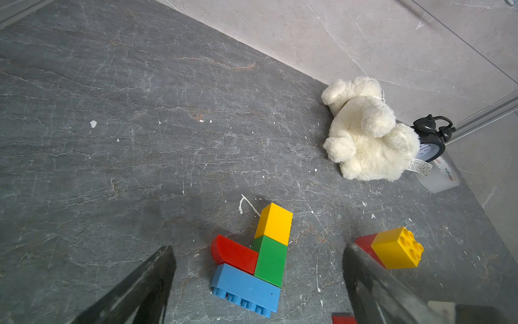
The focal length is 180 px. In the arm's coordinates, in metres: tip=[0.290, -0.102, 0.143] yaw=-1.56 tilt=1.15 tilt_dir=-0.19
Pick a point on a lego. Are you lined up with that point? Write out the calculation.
Lego: at (238, 287)
Going straight down, the gripper lands at: (214, 276)
Offset right in the image ≈ 0.022 m
Offset up in the image ≈ -0.008 m
Image right, in the arm's axes = (cos(yaw), sin(yaw)) = (cos(-1.56), sin(-1.56)) = (0.011, -1.000)
Image up, in the arm's axes = (-sin(yaw), cos(yaw)) = (1.000, 0.011)
Move = offset right × image right + offset up × image up = 0.022 × (0.011, -1.000) + (-0.008) × (1.000, 0.011) = (-0.008, -0.022) m
Goal = tip + move = (0.290, -0.102) + (-0.008, -0.022) = (0.282, -0.124) m
Distance to move = √((-0.008)² + (-0.022)²) = 0.023 m
Lined up (within 0.02 m)? 0.023 ≥ 0.02, so no
